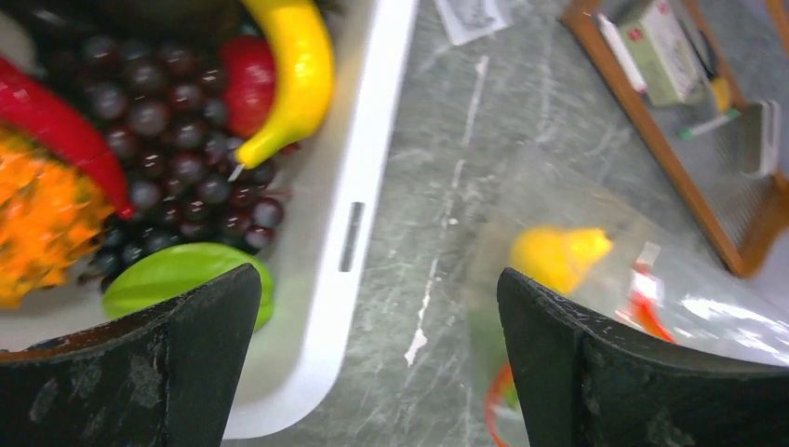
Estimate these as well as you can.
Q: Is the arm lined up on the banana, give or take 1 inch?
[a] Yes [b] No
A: b
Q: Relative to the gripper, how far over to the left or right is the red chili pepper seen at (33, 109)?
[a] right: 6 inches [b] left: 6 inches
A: b
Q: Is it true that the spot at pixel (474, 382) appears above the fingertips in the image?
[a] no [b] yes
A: a
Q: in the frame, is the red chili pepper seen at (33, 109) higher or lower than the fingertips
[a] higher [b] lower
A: a
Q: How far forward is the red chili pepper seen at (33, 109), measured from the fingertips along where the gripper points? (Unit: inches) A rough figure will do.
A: 3 inches
